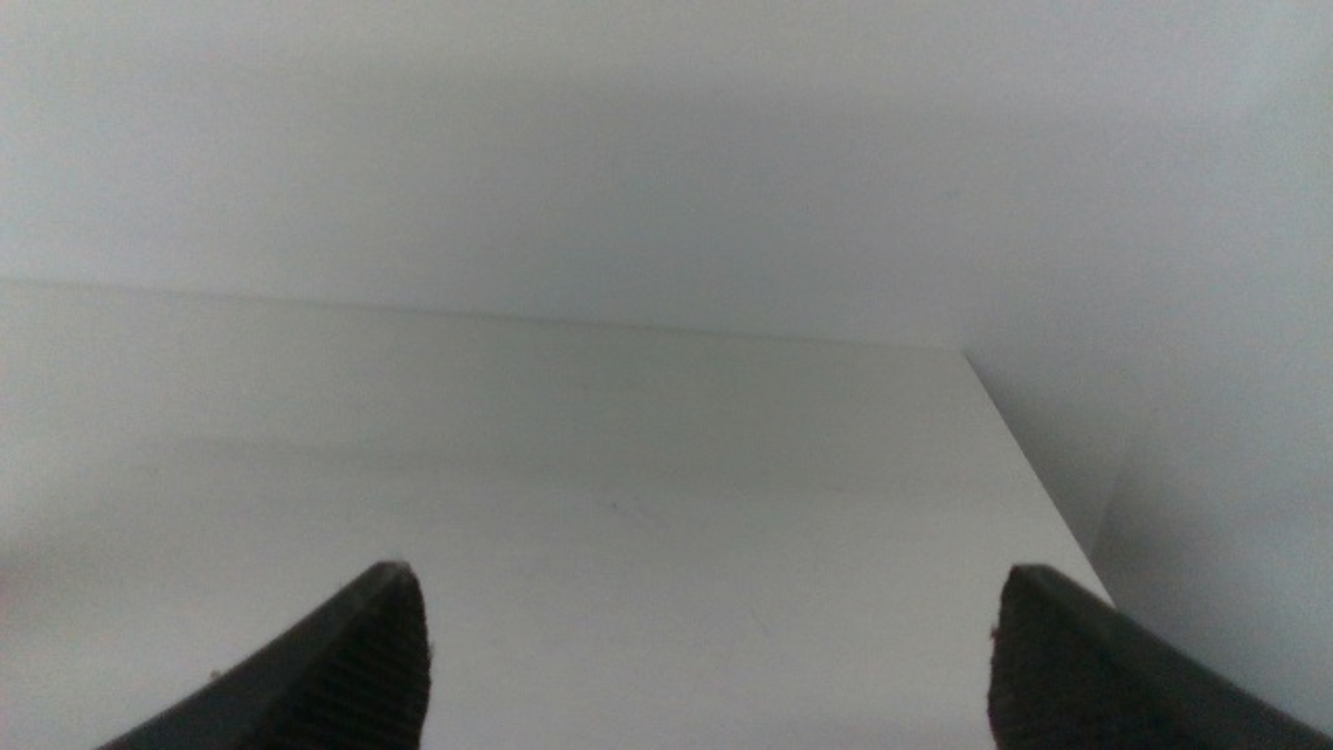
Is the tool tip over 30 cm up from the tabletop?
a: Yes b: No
b
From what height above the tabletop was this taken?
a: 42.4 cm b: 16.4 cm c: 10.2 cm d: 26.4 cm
d
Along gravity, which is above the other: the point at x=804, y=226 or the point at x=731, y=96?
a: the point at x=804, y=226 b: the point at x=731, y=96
b
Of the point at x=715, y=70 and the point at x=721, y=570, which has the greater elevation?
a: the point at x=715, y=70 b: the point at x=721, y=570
a
